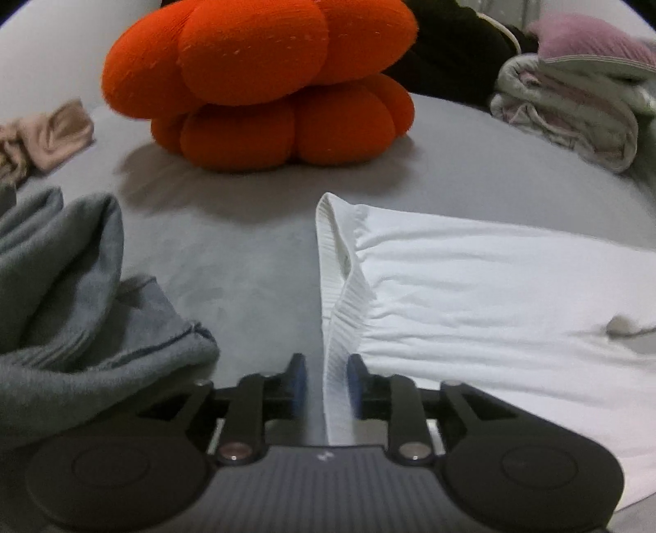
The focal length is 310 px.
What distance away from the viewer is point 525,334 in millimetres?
171

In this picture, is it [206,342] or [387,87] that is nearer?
[206,342]

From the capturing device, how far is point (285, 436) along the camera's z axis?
0.424ft

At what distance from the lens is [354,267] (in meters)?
0.195

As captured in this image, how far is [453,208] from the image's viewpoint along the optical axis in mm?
271

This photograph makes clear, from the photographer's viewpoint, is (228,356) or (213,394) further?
(228,356)

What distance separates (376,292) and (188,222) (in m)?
0.166

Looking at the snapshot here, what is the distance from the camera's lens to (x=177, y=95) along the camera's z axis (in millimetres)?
194

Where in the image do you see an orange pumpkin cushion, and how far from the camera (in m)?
(263,78), 0.186 m

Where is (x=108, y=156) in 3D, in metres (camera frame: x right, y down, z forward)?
(-0.342, -0.203, 0.355)

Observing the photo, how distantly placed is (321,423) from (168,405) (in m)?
0.076

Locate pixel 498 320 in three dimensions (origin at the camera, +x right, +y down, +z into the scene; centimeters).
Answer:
(11.5, 2.3, 17.8)

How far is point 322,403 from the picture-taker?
0.141m

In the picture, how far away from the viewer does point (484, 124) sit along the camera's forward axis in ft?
1.787

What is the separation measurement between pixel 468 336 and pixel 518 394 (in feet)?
0.160

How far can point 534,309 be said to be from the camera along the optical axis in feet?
0.609

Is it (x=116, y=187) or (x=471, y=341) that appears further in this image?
(x=116, y=187)

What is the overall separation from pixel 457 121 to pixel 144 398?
66.1 cm
